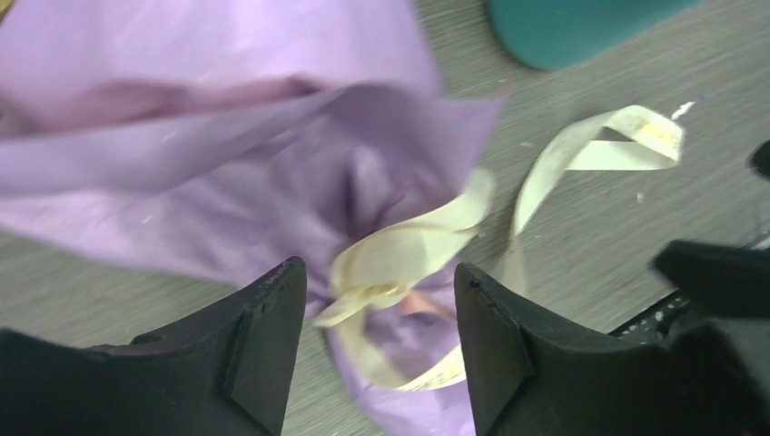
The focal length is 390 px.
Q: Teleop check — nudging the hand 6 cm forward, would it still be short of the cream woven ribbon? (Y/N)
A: N
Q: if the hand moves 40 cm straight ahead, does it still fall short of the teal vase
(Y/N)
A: N
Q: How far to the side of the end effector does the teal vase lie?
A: Right 10.8 cm
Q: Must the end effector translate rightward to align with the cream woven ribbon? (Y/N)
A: Y
